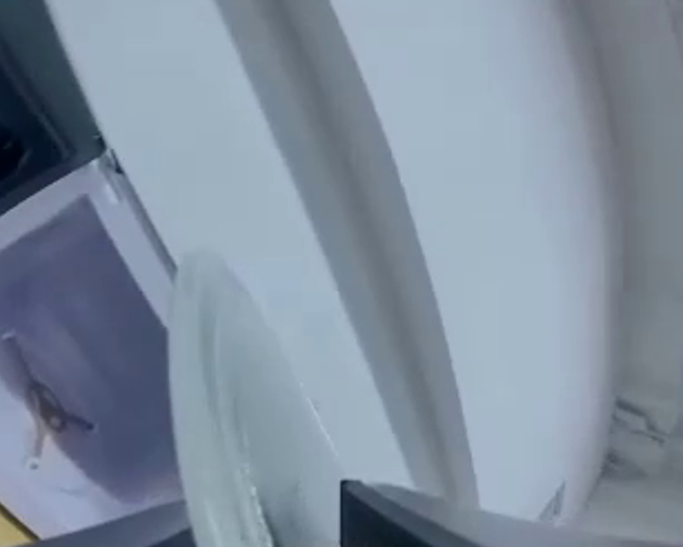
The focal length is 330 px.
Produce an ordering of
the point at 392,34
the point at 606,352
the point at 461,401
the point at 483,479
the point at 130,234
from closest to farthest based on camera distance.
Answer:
the point at 130,234, the point at 392,34, the point at 461,401, the point at 483,479, the point at 606,352

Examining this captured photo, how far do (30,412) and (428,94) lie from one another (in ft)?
3.038

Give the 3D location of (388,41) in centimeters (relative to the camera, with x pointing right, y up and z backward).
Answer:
(11.0, 52.1, -69.4)

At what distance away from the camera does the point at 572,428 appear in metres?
1.545

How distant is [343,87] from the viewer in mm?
717

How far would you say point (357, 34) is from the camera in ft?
2.131

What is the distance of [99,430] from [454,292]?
0.811m

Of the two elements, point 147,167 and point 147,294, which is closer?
point 147,294

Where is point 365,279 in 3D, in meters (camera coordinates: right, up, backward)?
(0.066, -0.014, -0.897)

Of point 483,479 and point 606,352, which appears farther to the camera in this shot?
point 606,352

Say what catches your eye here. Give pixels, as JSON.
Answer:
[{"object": "plate", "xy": [239, 470]}]

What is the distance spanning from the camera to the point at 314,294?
0.813 metres

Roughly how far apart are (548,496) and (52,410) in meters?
2.316

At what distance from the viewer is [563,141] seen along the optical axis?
117.4 cm

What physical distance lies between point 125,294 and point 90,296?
52 millimetres

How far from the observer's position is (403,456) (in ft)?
3.418

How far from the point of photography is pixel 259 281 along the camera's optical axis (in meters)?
0.732

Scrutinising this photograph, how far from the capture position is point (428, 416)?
1074 mm
